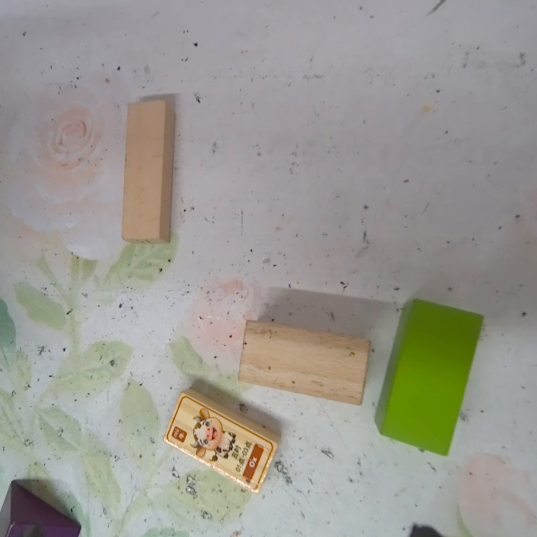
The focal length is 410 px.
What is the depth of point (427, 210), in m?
0.210
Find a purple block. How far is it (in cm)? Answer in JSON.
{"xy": [25, 512], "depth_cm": 24.9}
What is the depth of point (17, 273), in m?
0.274
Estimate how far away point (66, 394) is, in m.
0.262
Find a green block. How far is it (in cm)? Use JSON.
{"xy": [438, 332], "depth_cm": 18.1}
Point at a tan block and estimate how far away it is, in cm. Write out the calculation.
Position in the image: (150, 115)
Edge pixels: (146, 242), (151, 101)
Span in the image = sqrt((151 - 146)**2 + (242 - 101)**2) = 141 px
Physical span ~ 7.7 cm
Depth = focal length * physical span / span in the image = 410 * 7.7 / 141 = 22.4 cm
